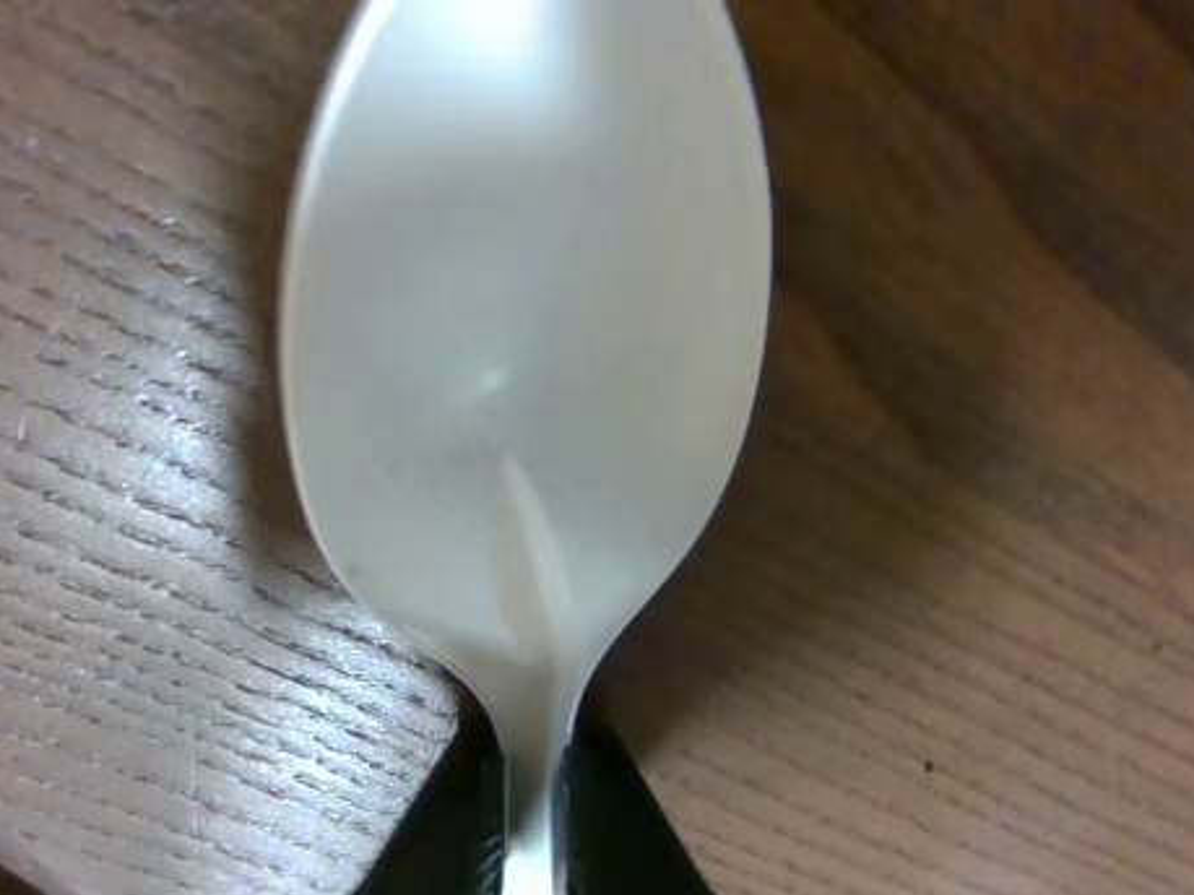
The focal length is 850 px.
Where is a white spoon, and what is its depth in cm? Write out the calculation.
Pixel: (526, 284)
Edge pixels: (295, 468), (729, 468)
Apparent size = 729 - 295 = 434 px
Real size: about 4.0 cm
Depth = focal length * real size / apparent size = 850 * 4.0 / 434 = 7.8 cm
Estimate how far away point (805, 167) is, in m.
0.070
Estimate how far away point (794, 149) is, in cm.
6.9
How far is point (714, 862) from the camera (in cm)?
10.5
